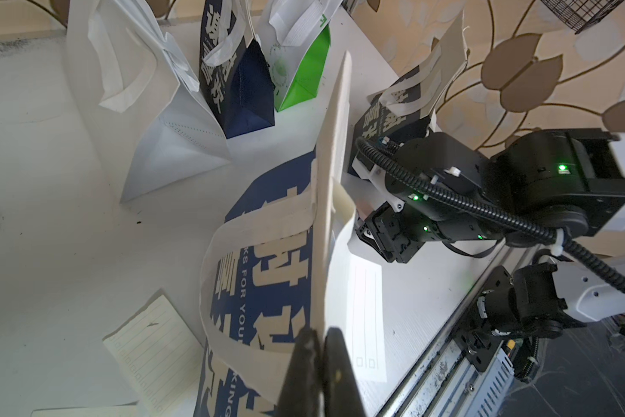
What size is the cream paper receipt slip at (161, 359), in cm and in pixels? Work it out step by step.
Real size ~ 10.6 cm
Edges: (133, 317), (188, 399)
Size in pixels = sqrt((188 - 133)**2 + (399 - 317)**2) = 99 px
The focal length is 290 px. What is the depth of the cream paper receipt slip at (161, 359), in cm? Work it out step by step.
Distance = focal length * real size / size in pixels = 290 * 10.6 / 99 = 31.1 cm
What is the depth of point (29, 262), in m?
0.320
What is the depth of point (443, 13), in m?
0.693
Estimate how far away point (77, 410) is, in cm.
28.3
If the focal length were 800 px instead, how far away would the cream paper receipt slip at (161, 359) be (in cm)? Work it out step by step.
Distance = focal length * real size / size in pixels = 800 * 10.6 / 99 = 85.7 cm
